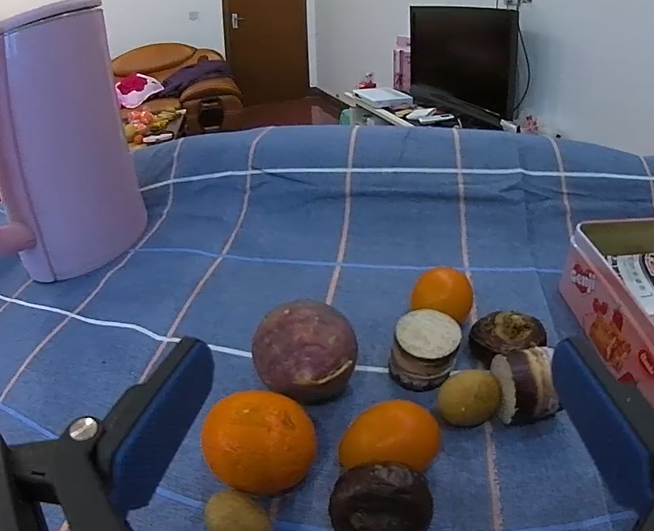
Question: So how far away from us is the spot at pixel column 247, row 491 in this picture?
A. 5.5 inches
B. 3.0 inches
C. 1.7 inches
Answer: A.

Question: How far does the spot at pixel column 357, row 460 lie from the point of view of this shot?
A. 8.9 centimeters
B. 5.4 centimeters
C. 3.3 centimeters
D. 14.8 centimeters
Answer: D.

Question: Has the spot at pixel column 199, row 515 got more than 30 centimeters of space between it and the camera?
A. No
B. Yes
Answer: A.

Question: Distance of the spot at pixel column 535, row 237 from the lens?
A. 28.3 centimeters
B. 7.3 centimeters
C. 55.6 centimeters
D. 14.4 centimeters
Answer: A.

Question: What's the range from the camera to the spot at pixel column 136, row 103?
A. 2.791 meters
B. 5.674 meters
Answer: A.

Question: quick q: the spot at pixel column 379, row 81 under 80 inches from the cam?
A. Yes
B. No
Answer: B.

